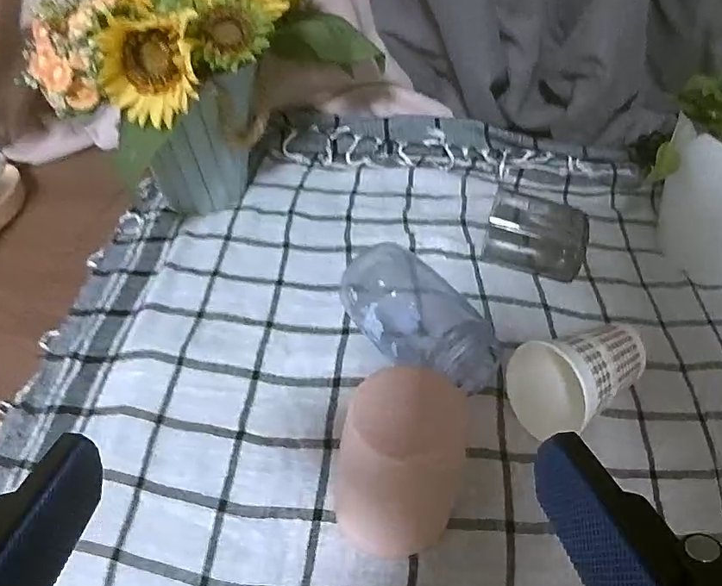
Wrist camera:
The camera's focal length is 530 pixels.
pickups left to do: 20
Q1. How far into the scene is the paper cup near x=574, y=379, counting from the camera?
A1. roughly 0.308 m

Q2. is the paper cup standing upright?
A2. no, it's lying on its side.

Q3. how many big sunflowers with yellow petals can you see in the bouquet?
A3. two sunflowers

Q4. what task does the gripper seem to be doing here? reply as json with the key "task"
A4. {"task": "reaching for the pinkish rounded object on the cloth"}

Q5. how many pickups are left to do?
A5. there are 20 pickups left to do.

